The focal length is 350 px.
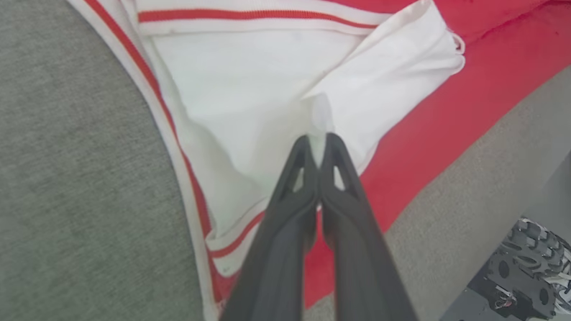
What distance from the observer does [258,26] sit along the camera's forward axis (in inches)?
6.25

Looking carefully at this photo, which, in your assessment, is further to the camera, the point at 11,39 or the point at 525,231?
the point at 525,231

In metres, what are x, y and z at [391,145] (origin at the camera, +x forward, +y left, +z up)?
(0.198, -0.061, 0.009)

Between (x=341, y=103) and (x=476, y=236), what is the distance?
152 millimetres

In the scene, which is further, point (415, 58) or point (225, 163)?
point (415, 58)

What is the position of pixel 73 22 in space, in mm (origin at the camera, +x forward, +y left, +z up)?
(148, 86, 56)

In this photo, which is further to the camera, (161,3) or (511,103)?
(511,103)

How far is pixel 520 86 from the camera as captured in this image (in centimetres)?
25.9

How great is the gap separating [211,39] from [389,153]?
0.112 m

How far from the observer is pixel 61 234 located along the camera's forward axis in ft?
0.459

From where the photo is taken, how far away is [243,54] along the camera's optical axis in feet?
0.517

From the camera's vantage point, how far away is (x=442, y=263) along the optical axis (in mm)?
222

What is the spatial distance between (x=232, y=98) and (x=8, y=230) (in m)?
0.091

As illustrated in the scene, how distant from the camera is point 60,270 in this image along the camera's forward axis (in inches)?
5.46

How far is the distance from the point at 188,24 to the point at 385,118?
10.3 centimetres

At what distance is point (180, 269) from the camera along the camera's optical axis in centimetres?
15.5

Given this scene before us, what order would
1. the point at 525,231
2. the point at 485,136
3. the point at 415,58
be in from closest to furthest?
1. the point at 415,58
2. the point at 485,136
3. the point at 525,231

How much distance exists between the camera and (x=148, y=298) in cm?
15.0

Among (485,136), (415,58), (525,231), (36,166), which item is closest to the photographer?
(36,166)

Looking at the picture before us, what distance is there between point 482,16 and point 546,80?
114mm

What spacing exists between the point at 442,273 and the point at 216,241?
0.486 feet

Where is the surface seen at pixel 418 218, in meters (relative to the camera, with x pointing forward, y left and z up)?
(0.213, -0.081, -0.035)

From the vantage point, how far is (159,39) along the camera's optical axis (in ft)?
0.485
